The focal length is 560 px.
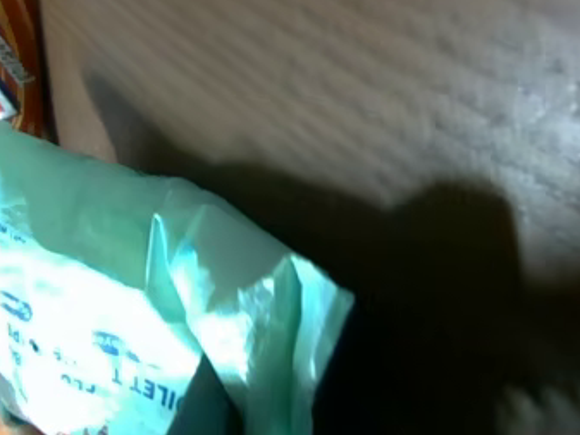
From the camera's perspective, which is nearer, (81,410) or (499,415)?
(499,415)

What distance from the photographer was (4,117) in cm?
17.3

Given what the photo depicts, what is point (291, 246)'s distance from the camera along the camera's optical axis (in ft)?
0.313

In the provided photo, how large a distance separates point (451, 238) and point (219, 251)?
0.119ft

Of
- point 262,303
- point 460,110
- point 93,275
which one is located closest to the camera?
point 460,110

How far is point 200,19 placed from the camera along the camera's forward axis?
9.1 centimetres

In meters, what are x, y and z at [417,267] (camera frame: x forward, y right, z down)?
(0.073, 0.016, 0.006)

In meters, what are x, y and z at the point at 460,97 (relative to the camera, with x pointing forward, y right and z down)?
(0.058, 0.018, -0.013)

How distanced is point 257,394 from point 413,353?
2.3 cm

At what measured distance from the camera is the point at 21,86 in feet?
0.550

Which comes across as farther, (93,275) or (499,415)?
(93,275)

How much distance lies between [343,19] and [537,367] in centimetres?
4.6

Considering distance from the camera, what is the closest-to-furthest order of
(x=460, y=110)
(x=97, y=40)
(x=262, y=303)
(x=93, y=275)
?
1. (x=460, y=110)
2. (x=262, y=303)
3. (x=93, y=275)
4. (x=97, y=40)

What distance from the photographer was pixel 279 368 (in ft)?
0.258

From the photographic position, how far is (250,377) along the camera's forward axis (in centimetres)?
7.9

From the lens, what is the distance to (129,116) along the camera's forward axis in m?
0.131

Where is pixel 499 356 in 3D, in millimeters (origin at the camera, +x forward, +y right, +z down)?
(68, 25, 16)

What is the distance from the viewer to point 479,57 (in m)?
0.054

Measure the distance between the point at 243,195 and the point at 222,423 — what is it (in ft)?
0.145

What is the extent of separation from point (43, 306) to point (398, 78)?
85 mm

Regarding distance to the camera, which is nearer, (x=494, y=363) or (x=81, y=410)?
(x=494, y=363)

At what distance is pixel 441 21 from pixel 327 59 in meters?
0.018

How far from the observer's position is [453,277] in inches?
2.72
